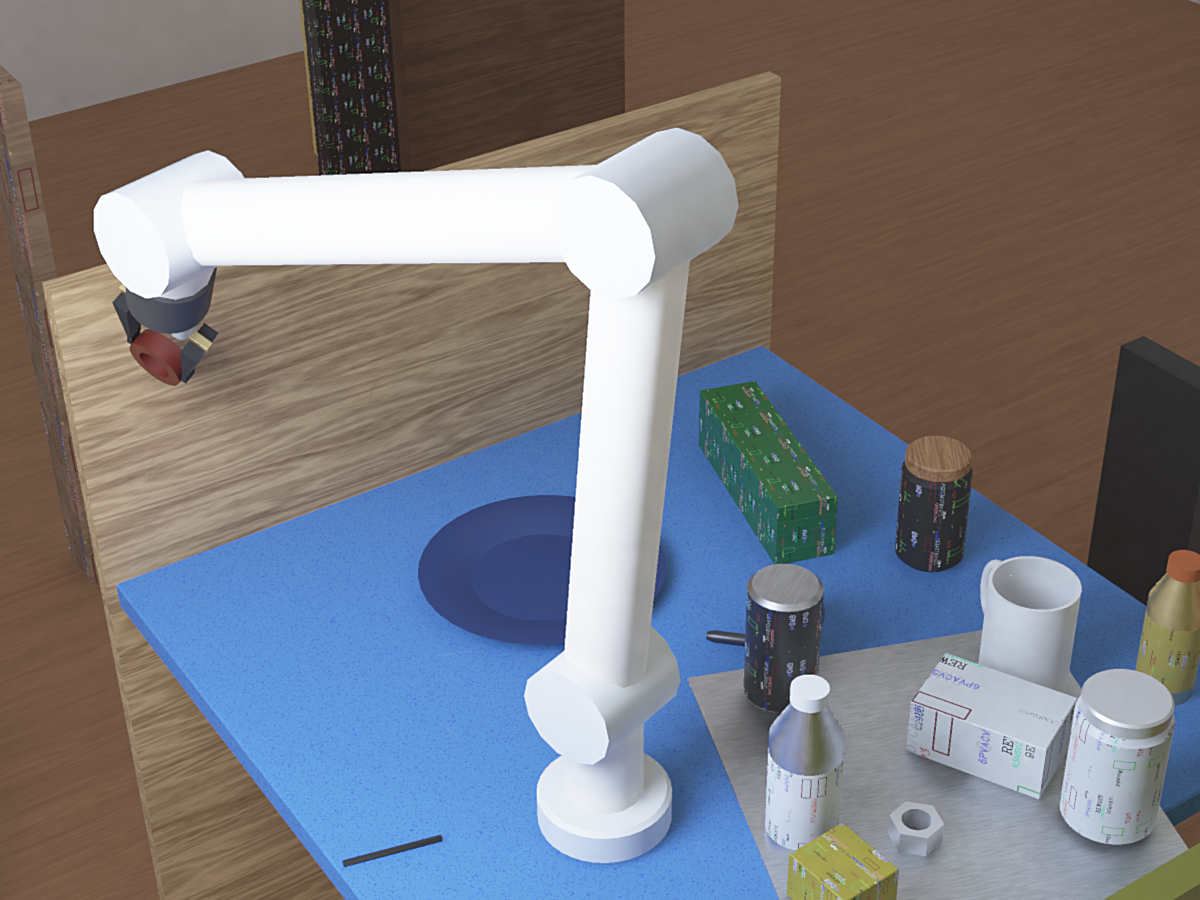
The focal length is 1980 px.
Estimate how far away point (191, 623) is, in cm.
187.4
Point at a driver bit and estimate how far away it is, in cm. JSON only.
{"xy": [392, 850], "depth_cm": 161.6}
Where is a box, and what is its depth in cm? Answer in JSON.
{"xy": [991, 725], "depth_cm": 165.5}
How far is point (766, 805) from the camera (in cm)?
160.3
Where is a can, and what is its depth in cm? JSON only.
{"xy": [781, 633], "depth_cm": 169.9}
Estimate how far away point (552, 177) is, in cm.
132.0
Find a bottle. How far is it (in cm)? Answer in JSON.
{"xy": [803, 769], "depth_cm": 154.5}
